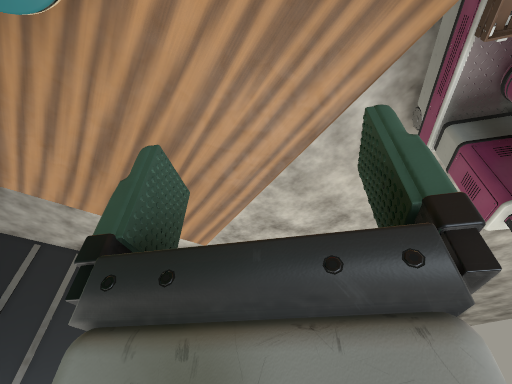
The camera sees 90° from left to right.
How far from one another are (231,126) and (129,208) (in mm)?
423

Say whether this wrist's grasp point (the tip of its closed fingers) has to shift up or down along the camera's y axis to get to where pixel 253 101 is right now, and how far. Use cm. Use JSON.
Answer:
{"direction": "up", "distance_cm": 14.5}

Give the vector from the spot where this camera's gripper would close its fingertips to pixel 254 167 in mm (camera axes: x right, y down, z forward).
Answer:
(-7, -38, 455)

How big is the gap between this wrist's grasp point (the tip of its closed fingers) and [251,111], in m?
0.368

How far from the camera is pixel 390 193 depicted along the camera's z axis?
8.9 centimetres

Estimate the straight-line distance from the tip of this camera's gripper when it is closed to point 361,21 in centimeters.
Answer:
35.4

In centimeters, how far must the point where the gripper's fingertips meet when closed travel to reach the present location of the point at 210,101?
36.9

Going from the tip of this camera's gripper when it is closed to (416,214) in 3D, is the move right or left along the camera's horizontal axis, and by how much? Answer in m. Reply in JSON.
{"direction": "right", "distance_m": 0.046}

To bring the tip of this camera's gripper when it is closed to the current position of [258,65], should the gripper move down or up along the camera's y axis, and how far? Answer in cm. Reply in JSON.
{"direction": "up", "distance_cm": 18.5}

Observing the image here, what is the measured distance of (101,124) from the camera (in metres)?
0.499

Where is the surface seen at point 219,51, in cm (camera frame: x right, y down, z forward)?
(-5.6, -21.7, 39.4)

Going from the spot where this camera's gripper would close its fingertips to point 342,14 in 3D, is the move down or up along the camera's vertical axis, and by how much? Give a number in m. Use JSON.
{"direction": "up", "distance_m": 0.230}

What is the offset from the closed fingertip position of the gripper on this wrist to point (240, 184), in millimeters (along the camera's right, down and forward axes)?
(-42, -1, 501)

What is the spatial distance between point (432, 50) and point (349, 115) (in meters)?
0.425

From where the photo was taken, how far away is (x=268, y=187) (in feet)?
5.993

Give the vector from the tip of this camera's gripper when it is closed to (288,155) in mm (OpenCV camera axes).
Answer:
(67, -62, 426)

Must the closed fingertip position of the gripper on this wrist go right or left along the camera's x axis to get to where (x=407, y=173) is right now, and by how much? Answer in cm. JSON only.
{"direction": "right", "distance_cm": 4.5}

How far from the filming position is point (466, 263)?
61mm

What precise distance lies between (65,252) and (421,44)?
322.2 centimetres

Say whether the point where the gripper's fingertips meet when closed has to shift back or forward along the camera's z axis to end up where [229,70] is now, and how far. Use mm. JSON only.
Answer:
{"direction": "forward", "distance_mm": 286}
